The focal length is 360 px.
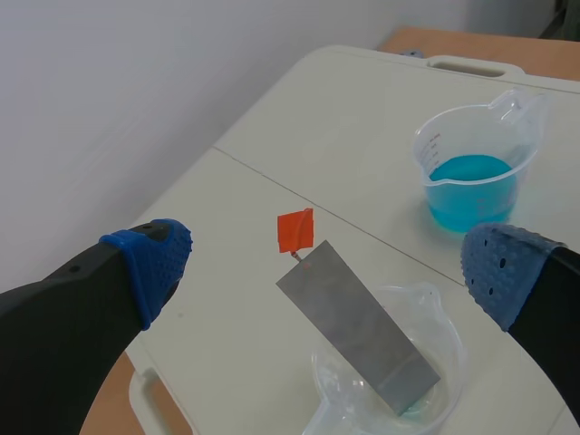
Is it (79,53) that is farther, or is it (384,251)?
(79,53)

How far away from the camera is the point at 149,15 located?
22.06 inches

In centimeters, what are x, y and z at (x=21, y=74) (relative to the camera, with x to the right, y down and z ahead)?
(-37.3, -20.6, 48.5)

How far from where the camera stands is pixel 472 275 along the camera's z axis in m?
0.103

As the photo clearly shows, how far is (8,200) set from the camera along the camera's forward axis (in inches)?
20.99

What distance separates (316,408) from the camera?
298mm

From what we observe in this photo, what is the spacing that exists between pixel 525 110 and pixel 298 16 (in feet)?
1.932

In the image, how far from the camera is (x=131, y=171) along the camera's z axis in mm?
642

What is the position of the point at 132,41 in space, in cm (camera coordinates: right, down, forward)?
(-25.3, -29.1, 55.9)

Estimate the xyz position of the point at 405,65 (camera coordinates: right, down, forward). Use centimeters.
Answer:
(15.9, -22.4, 50.0)

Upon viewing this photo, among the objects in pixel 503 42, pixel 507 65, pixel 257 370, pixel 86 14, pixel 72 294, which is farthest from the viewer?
pixel 503 42

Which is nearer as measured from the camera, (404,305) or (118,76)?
(404,305)

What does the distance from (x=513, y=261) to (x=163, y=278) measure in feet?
0.298

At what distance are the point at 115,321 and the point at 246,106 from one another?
719mm

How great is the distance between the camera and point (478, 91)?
0.422 metres

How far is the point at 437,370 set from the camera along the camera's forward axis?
0.273 m

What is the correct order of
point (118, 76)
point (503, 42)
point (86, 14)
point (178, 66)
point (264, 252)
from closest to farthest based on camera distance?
1. point (264, 252)
2. point (86, 14)
3. point (118, 76)
4. point (178, 66)
5. point (503, 42)

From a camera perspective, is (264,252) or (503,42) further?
(503,42)

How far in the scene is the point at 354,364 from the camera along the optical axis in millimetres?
256

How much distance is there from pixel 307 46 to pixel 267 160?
432 millimetres

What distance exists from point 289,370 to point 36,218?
49.7cm

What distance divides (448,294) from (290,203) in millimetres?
208

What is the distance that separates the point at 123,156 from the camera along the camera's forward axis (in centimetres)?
62.2
